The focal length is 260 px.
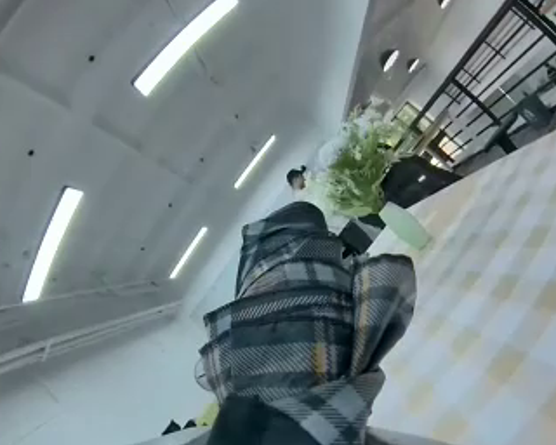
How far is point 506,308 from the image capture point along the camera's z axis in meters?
0.201

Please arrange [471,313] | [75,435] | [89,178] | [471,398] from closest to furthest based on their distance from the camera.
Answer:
1. [471,398]
2. [471,313]
3. [75,435]
4. [89,178]

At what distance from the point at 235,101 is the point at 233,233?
2644 mm

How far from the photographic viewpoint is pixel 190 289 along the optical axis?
5.804 m

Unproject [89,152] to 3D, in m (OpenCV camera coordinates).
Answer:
(-2.175, -0.925, 2.799)

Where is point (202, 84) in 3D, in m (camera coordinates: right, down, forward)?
(-1.097, -2.084, 3.839)

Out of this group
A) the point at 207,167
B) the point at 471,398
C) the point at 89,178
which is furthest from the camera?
the point at 207,167

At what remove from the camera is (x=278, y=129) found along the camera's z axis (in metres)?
5.982

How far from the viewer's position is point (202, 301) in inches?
226.90

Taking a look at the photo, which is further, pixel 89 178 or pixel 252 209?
pixel 252 209

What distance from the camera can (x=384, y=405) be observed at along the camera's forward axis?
0.247 metres

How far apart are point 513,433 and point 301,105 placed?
615.7 cm

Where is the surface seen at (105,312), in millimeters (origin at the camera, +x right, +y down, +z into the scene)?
(-2939, 1361, 3805)

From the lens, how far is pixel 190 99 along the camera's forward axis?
151.33 inches

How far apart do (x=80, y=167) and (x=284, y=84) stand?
4070mm

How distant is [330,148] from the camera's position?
21.58 inches

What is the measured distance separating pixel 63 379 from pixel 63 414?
528 millimetres

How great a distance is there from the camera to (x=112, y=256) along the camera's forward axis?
413.0cm

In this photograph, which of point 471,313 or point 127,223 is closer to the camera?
point 471,313

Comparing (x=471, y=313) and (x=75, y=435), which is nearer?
(x=471, y=313)

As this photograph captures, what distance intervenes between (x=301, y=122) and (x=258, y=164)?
134.5 cm

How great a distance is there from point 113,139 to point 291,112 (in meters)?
4.002

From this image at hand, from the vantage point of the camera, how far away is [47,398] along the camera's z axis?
6.605ft
